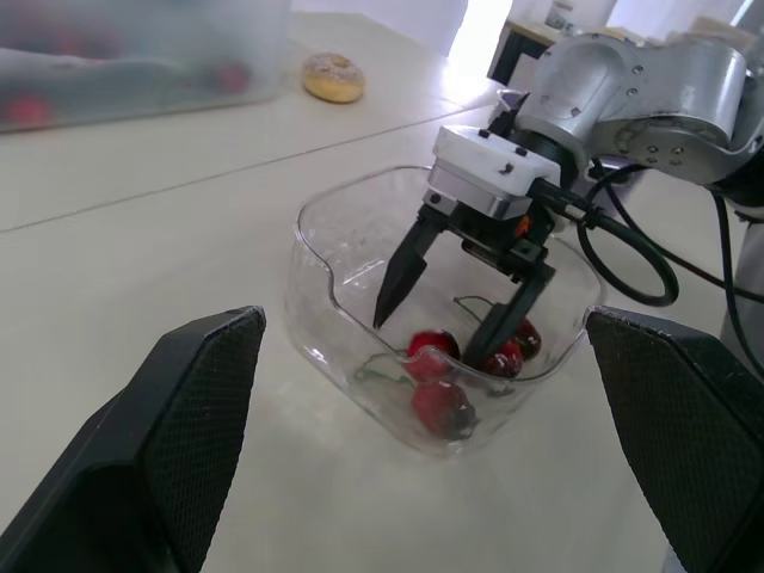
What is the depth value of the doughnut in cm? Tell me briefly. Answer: Around 54.1 centimetres.
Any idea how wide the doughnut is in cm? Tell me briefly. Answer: 7.6 centimetres or so.
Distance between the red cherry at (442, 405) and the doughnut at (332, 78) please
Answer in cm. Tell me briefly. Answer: Straight line: 44.4 centimetres.
